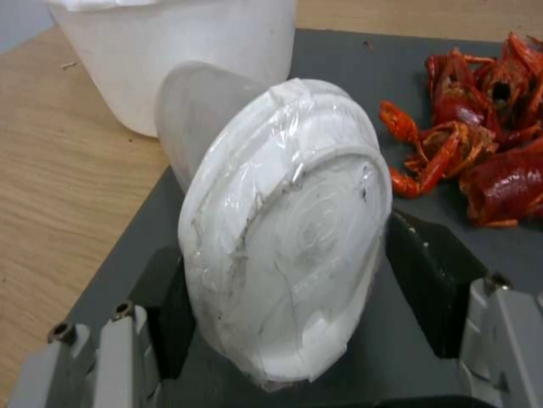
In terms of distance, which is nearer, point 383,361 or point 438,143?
point 383,361

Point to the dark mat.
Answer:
(339, 73)

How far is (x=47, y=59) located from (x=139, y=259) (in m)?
0.347

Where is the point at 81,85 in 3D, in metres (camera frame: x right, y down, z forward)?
(-0.229, -0.110, 0.330)

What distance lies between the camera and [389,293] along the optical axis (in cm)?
15.5

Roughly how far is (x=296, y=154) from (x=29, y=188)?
0.259m

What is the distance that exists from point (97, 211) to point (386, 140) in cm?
24.0

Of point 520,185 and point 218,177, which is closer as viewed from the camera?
point 218,177

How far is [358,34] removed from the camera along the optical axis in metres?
0.355

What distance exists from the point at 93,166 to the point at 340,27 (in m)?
0.332

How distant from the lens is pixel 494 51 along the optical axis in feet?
1.019

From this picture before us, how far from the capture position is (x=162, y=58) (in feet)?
0.653

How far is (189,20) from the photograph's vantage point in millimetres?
188

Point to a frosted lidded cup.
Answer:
(283, 237)

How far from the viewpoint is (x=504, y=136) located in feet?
0.635

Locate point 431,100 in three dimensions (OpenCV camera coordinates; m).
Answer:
(0.145, -0.072, 0.243)

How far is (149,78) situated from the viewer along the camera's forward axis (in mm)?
209

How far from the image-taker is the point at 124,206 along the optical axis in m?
0.213

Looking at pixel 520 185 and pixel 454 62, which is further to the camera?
pixel 454 62
